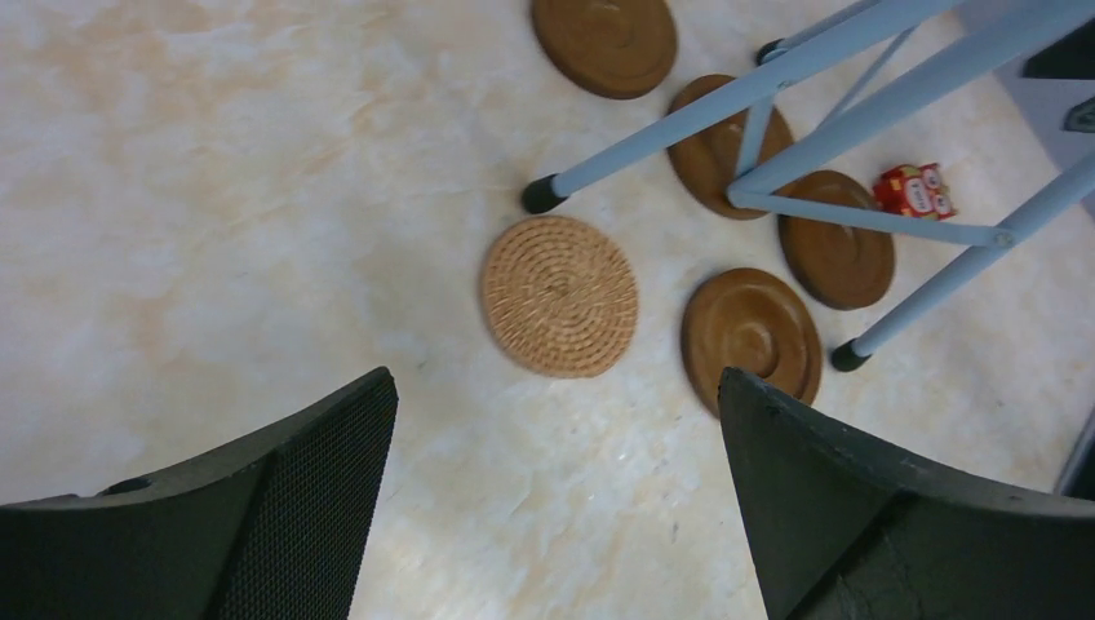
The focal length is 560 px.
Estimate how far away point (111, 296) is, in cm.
25.0
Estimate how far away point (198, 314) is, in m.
0.26
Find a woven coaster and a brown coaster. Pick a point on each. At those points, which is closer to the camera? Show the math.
Woven coaster: pixel (561, 296), depth ≈ 32.9 cm
Brown coaster: pixel (750, 333), depth ≈ 37.2 cm
Compare the depths: 32.9 < 37.2
Closer: woven coaster
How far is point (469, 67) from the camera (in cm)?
34.4
